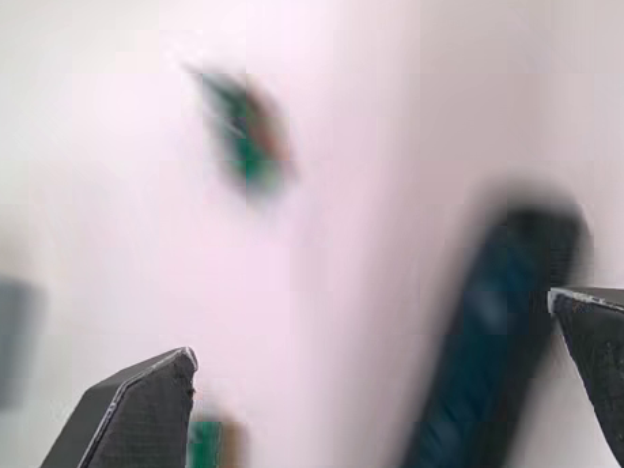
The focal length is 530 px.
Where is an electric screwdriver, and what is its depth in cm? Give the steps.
Location: (476, 393)
Edge pixels: (429, 390), (517, 423)
Apparent size = √((517 − 429)² + (423 − 390)²) = 94 px
Physical size ≈ 2.8 cm
Distance from the camera = focal length × physical size / apparent size = 530 × 2.8 / 94 = 15.8 cm
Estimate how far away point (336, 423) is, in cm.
19.0
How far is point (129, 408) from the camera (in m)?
0.078
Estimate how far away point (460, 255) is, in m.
0.176
